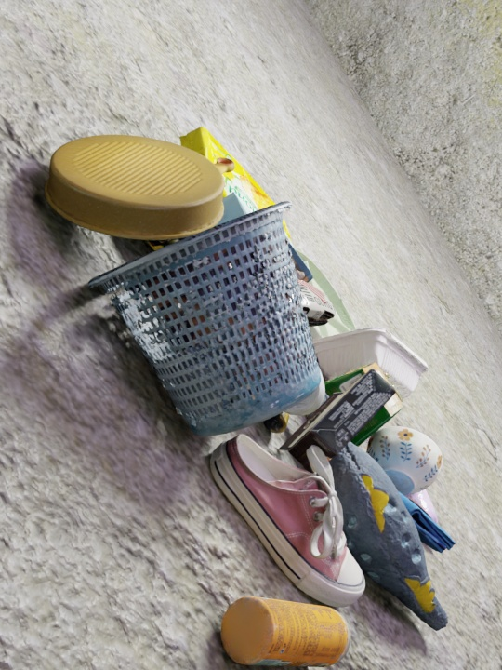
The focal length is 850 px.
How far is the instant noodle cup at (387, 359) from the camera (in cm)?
134.7
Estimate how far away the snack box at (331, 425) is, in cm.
102.7
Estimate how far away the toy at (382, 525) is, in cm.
108.1
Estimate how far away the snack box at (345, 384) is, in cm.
121.5
